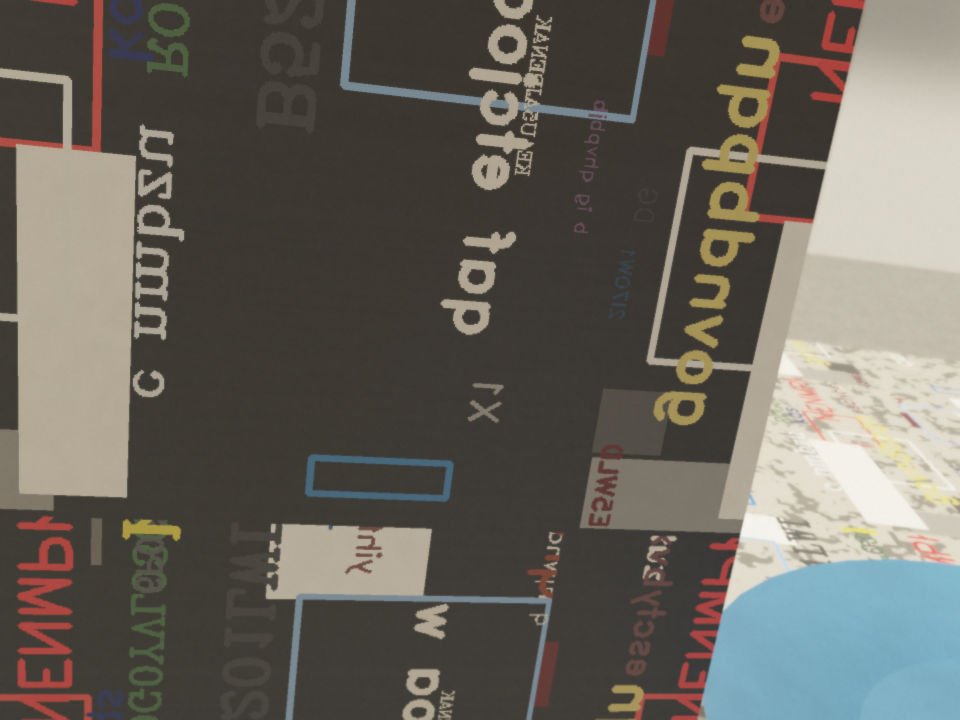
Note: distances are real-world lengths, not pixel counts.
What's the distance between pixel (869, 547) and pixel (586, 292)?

about 326mm

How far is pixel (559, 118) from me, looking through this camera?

about 232mm

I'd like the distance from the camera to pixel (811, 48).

about 237mm

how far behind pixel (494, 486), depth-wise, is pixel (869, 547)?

about 249mm

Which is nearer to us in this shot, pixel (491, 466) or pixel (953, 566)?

pixel (491, 466)

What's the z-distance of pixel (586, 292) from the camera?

about 247mm

